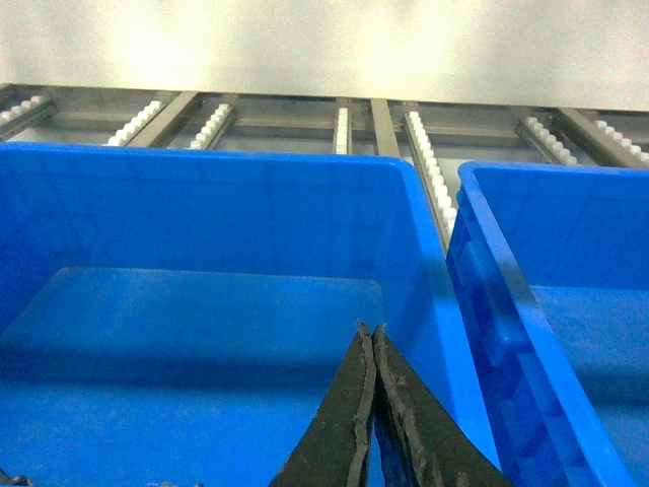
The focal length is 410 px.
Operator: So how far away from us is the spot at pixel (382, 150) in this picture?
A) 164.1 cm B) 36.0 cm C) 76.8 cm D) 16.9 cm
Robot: C
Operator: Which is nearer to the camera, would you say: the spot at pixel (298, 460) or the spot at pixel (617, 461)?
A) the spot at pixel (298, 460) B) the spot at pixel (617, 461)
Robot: A
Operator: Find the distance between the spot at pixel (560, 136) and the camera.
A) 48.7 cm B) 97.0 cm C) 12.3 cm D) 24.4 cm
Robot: B
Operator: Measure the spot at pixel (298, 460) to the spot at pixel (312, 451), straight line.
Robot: 0.3 cm
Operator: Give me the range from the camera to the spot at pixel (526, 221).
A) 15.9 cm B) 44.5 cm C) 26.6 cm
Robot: B
